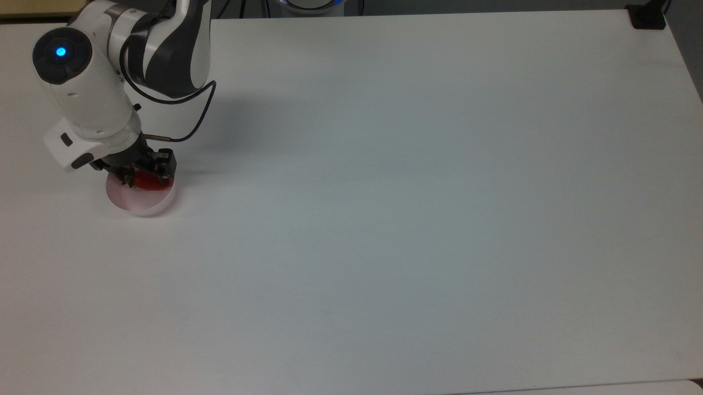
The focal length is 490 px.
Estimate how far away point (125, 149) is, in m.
0.738
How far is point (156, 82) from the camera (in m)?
0.651
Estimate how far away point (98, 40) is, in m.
0.606
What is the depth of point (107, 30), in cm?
62.5
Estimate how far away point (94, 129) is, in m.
0.659
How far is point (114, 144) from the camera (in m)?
0.698
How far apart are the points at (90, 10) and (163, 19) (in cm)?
8.9
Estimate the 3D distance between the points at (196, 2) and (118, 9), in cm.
10.5
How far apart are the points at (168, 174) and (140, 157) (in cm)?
7.8
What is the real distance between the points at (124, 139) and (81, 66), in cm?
14.9
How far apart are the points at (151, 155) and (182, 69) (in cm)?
21.9
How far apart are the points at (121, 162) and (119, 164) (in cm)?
0.9
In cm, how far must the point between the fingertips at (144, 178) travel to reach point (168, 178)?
4.8
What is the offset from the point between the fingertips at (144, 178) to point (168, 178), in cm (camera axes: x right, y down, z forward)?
4.7, 0.1, -0.6
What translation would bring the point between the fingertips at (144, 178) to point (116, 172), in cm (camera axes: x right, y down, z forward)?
-3.2, -0.8, -3.8
